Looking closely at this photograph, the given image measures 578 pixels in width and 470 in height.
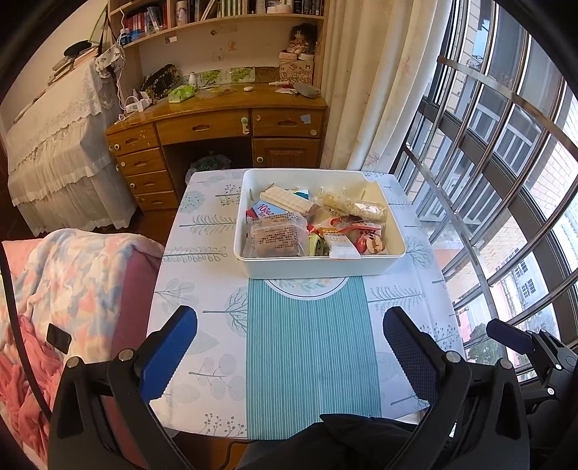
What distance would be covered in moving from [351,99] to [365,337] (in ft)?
1.921

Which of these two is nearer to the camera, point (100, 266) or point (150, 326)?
point (150, 326)

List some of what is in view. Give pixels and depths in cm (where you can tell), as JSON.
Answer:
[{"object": "puffed rice bar", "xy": [365, 210], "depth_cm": 43.2}, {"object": "barred window", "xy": [506, 181]}, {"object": "white wafer bar", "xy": [287, 203], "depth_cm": 47.4}, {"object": "white bin", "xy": [318, 269], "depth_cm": 40.1}, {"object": "wooden desk", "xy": [217, 123], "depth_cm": 89.8}, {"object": "teal striped runner", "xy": [313, 347], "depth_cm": 35.9}]

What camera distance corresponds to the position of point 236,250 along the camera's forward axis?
1.213 ft

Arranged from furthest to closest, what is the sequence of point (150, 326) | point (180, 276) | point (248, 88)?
point (248, 88) → point (180, 276) → point (150, 326)

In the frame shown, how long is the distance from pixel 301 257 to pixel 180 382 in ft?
1.017

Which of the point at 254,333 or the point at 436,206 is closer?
the point at 254,333

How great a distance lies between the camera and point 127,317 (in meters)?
0.521

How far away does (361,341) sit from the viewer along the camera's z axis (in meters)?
0.366

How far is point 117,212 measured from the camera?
115.5 centimetres

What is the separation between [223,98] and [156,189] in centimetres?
69.0

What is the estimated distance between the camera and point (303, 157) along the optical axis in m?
1.087

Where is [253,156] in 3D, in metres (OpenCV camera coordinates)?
(-0.176, -0.459, 1.081)

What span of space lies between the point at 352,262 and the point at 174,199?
4.120 feet

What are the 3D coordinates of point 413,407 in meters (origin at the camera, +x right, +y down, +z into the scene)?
(0.233, 0.303, 0.281)

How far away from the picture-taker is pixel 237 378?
0.319 metres

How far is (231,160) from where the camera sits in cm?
142.9

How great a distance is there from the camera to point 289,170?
49.9cm
